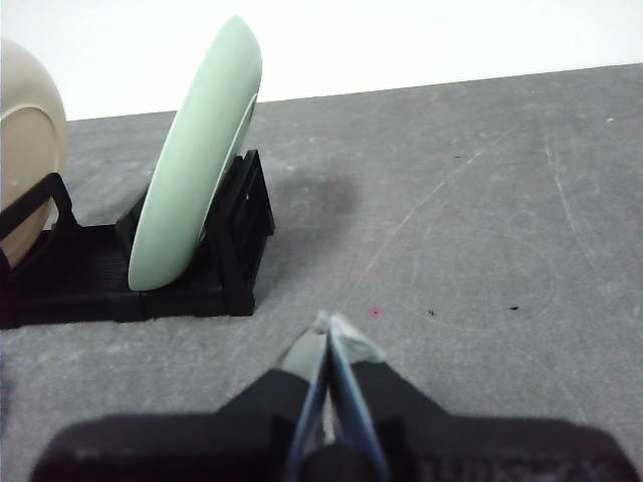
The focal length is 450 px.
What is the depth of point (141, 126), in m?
0.71
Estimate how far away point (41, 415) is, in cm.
26.6
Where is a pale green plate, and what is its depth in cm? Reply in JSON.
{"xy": [211, 123], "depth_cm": 23.6}
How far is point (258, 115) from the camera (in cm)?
68.8
